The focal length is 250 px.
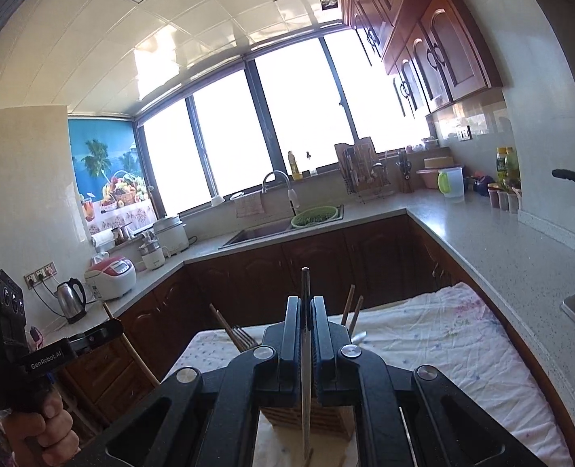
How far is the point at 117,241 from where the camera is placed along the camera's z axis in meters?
1.632

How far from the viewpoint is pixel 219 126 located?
205.2 cm

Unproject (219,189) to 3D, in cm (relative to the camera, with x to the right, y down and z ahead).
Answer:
(-62.9, -40.9, 221.7)

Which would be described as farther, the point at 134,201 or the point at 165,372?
the point at 134,201

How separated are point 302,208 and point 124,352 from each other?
1503 mm

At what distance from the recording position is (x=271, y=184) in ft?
6.386

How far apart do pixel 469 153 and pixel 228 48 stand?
1.999 m

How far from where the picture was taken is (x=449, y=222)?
2.603ft

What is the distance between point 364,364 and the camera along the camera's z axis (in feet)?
0.223

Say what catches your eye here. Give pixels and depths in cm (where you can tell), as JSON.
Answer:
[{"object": "counter", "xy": [479, 237], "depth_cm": 60.2}, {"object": "sink", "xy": [257, 235]}, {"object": "woven holder", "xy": [330, 419], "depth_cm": 26.0}, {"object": "fork", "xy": [243, 336]}, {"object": "thin metal utensil", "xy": [306, 366]}]

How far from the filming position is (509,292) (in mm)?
339

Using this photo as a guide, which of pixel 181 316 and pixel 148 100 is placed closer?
pixel 181 316

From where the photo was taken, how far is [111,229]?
167.5 centimetres

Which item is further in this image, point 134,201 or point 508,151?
point 134,201

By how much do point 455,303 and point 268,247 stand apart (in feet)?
3.563

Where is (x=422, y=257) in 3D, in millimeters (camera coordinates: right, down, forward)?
(628, 109, 1036)

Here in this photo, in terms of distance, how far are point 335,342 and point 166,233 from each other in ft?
6.600

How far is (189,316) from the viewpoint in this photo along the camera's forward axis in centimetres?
149.9
